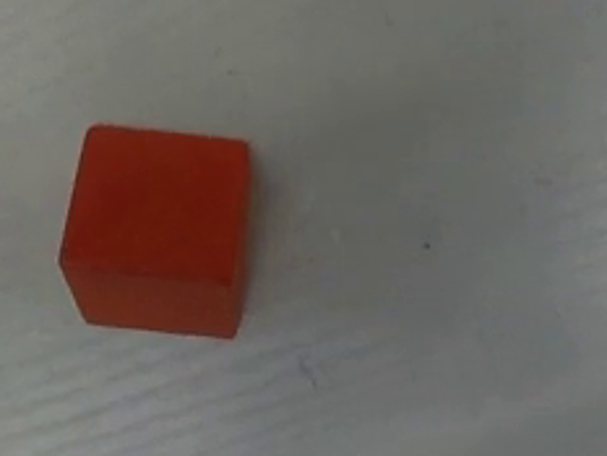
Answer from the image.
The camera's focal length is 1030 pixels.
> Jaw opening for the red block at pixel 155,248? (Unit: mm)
It measures about 31 millimetres.
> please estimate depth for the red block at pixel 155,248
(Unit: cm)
17 centimetres.
